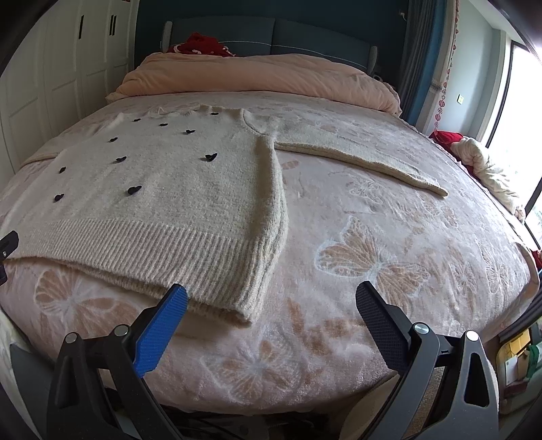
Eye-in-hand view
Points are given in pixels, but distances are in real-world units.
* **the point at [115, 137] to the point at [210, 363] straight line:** 475 mm
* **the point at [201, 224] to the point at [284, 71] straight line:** 1083 mm
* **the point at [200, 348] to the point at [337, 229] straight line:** 178 mm
